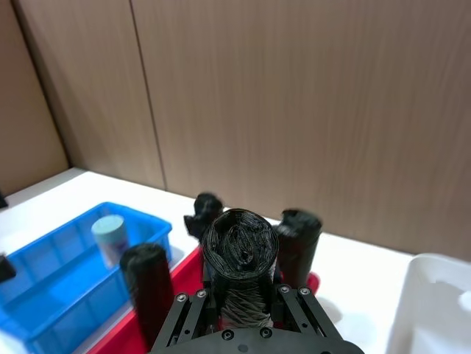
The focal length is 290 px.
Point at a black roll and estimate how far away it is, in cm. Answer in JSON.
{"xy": [143, 263], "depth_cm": 27.1}
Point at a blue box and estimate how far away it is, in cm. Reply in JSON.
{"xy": [62, 293], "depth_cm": 45.1}
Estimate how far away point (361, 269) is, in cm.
46.3
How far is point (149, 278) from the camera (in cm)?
27.6
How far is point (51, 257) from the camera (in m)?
0.476
